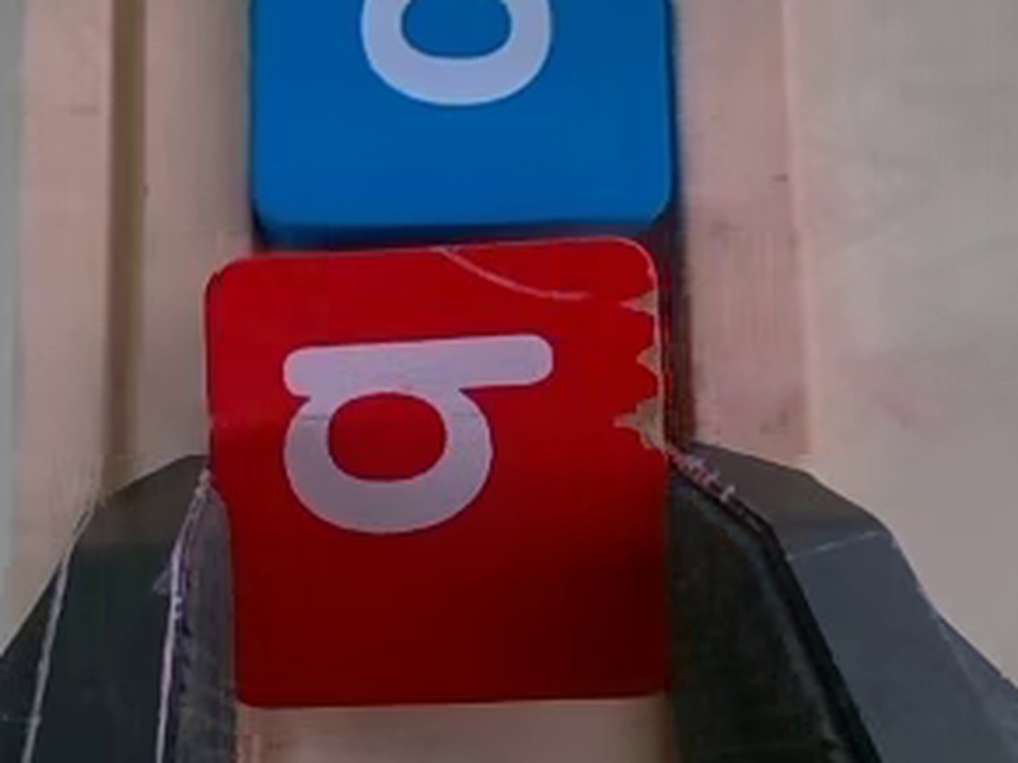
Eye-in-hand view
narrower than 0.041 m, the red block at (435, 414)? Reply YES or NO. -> YES
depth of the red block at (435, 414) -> Around 0.093 m
